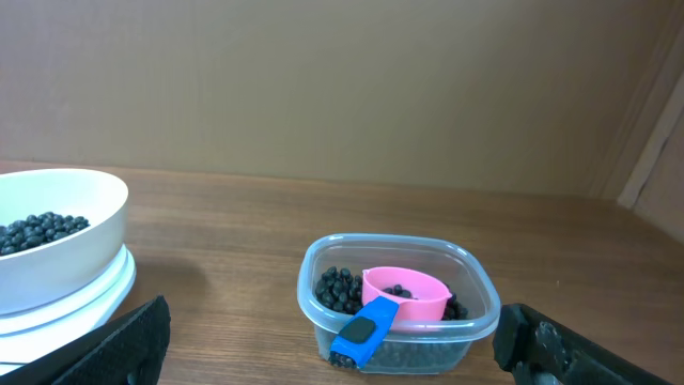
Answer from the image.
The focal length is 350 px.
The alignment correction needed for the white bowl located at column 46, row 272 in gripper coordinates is 22 cm left and 9 cm down.
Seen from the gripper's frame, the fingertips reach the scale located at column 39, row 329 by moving 24 cm left, 14 cm down and 13 cm forward.
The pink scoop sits 19 cm from the gripper's fingertips.
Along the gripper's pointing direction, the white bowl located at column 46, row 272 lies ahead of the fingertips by 13 cm.
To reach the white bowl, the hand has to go left.
